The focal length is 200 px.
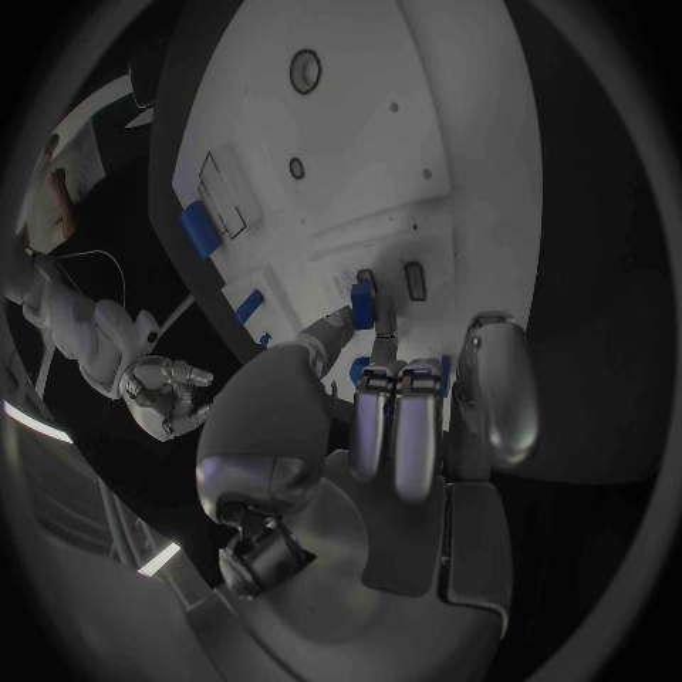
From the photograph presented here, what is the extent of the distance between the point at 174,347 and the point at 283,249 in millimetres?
1281

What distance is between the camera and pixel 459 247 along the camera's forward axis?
0.312ft

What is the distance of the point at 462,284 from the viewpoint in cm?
10.7

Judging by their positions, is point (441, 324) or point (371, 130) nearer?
point (371, 130)

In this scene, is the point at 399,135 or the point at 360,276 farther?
the point at 360,276

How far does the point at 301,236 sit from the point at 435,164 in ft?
0.34

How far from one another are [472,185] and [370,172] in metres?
0.06

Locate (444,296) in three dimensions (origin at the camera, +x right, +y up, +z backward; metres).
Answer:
(0.063, 0.023, -0.111)

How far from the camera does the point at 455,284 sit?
10.3cm

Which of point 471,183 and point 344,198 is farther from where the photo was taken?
point 344,198

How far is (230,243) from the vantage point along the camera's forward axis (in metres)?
0.21

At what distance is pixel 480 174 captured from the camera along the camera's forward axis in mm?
66

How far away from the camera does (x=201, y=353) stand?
110.8 centimetres

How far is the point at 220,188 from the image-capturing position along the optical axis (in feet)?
0.44

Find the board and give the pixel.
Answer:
(341, 115)

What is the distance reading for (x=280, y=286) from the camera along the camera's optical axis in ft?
0.68

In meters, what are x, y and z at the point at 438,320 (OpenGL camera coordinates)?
(0.070, 0.013, -0.133)

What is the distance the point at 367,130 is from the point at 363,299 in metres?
0.08
